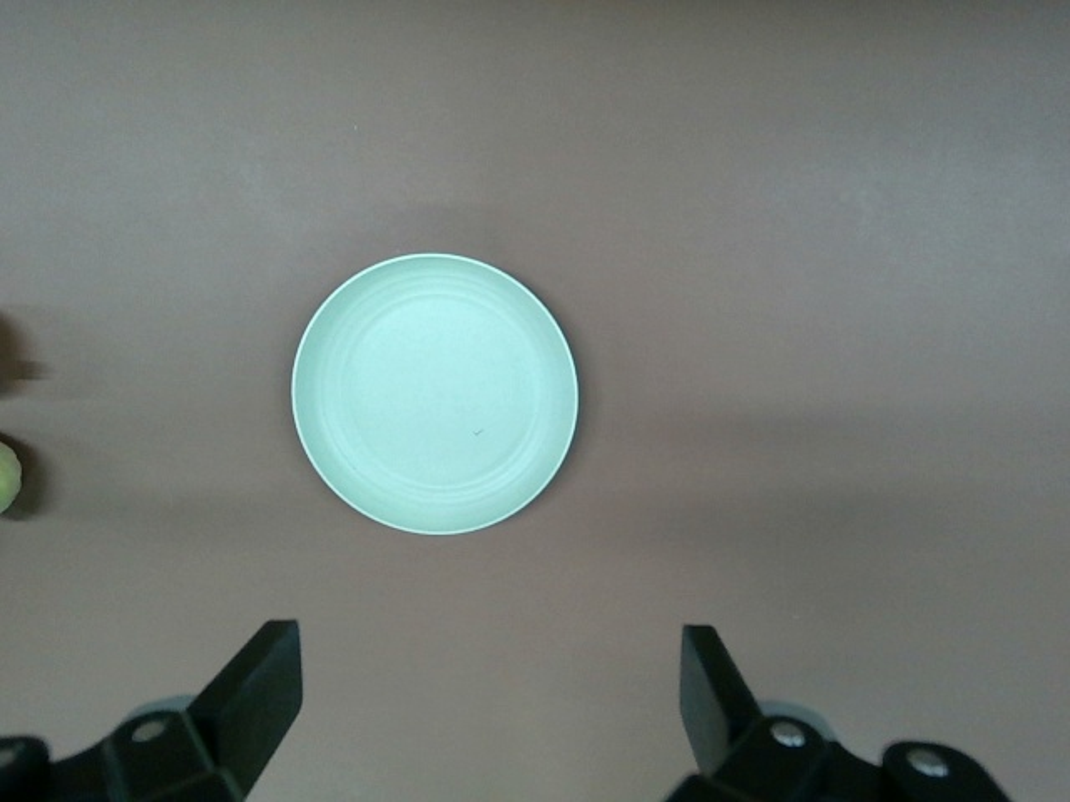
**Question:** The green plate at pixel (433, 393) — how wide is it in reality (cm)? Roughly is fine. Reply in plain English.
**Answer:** Roughly 23 cm.

